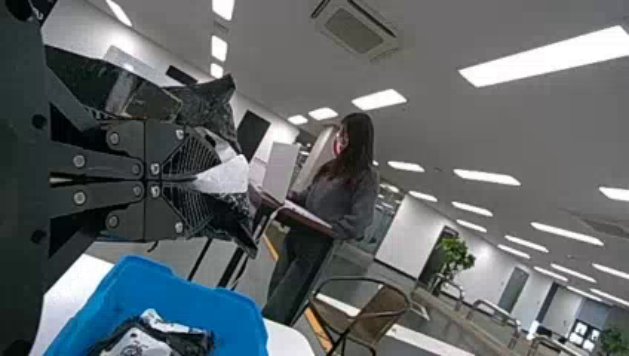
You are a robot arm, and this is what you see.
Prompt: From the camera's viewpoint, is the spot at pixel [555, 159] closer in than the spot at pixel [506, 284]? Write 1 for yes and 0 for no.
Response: 1

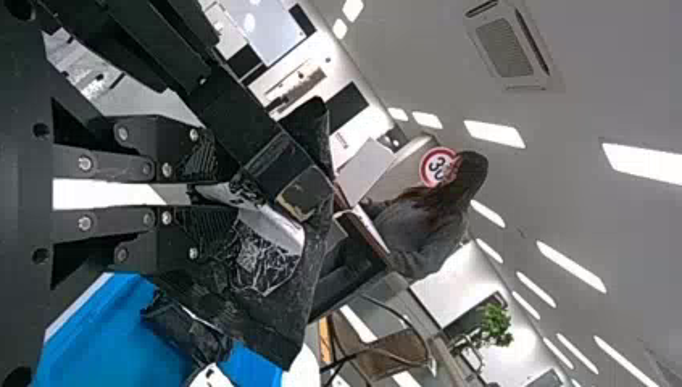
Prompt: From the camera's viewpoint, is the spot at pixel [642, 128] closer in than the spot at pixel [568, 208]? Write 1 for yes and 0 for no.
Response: 1

